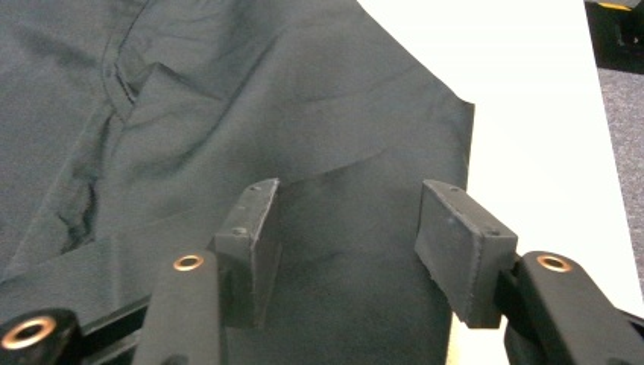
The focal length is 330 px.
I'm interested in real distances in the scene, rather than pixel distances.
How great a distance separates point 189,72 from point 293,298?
0.408 ft

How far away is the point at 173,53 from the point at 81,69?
46 mm

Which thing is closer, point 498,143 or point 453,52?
point 498,143

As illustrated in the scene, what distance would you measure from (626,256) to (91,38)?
0.264m

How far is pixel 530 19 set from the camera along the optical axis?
0.181 metres

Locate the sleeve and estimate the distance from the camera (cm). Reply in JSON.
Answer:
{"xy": [365, 145], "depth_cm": 14.3}

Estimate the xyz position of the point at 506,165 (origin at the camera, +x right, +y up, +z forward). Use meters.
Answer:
(0.077, 0.007, 0.137)

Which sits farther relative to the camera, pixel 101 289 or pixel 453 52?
pixel 453 52

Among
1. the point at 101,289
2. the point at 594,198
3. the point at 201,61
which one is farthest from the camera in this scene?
the point at 201,61

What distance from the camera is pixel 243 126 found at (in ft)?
0.482

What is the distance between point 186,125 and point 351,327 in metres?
0.110

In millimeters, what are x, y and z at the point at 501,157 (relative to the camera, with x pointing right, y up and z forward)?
(77, 10, 139)

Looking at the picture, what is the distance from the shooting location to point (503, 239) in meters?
0.066

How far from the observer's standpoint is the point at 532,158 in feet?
0.455

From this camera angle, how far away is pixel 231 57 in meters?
0.170

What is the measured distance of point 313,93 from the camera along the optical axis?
15.8 cm

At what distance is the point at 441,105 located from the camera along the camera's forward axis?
6.03 inches

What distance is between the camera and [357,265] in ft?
0.388
